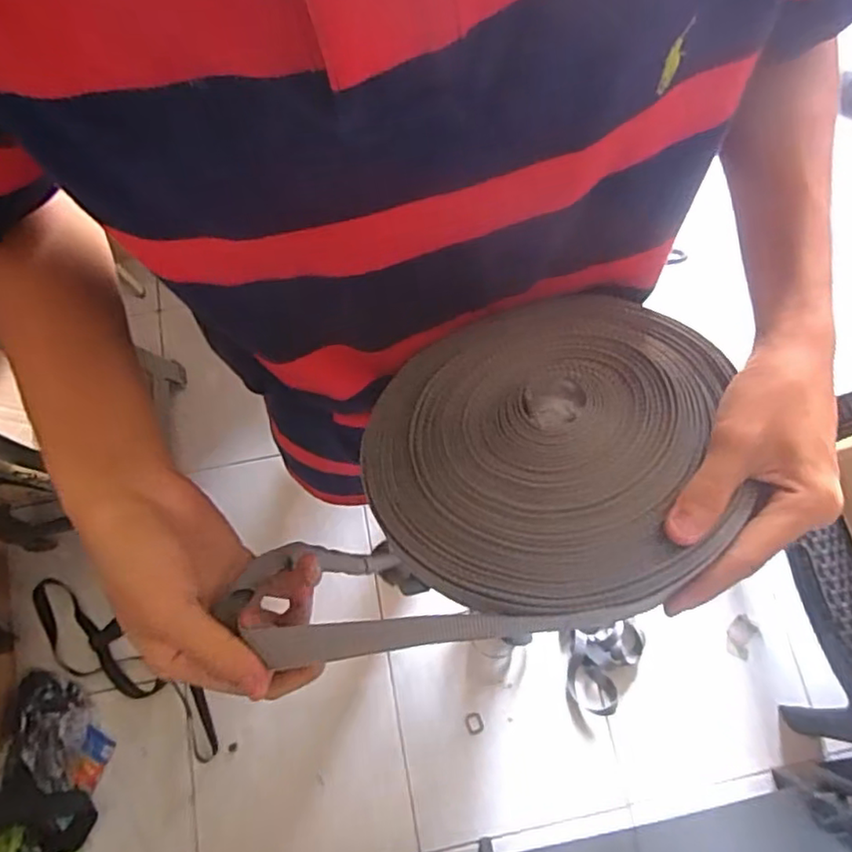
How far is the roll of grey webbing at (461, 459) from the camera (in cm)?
32.8
